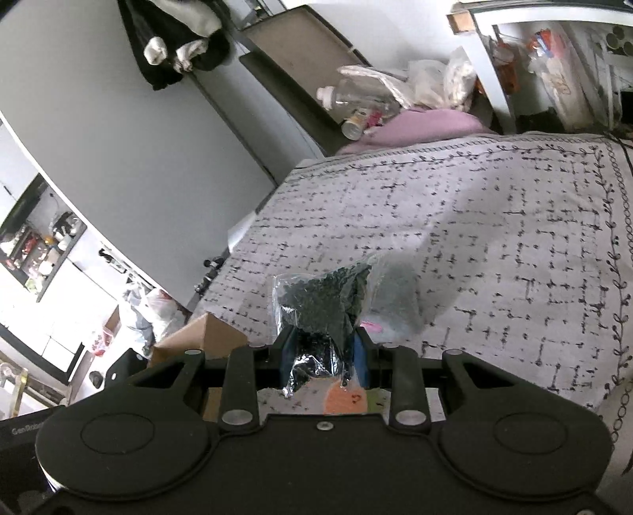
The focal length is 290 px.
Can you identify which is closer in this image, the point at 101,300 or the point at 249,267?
the point at 249,267

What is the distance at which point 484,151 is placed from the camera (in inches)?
15.77

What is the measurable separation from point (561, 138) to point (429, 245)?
29.8cm

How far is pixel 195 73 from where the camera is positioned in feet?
4.160

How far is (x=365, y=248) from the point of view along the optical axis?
1.415ft

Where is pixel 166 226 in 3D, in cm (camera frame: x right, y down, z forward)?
(-80.5, -17.9, 134.6)

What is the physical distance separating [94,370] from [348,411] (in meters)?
2.500

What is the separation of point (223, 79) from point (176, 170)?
531 millimetres

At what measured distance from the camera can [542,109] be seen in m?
0.648

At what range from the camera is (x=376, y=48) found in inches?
32.22

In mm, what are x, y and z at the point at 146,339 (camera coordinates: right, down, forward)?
(-1055, 460, 1475)

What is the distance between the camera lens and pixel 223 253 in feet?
5.140

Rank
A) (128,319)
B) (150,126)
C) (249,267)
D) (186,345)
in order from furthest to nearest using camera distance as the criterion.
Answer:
(128,319) > (150,126) > (249,267) > (186,345)

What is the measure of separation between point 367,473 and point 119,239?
1509 millimetres

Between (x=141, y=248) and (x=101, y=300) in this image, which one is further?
(x=101, y=300)

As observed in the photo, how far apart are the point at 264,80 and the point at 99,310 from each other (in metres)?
2.434

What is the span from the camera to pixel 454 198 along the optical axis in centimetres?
38.7

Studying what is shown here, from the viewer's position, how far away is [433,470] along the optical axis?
1.59 inches

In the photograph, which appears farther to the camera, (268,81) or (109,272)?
(109,272)

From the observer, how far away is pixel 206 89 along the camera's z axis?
1.347 meters

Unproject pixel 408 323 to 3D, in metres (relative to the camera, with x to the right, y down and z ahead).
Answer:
(0.075, 0.056, 0.253)

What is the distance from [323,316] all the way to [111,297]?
272.7 cm

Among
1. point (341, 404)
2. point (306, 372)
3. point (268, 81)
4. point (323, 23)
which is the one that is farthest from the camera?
point (323, 23)
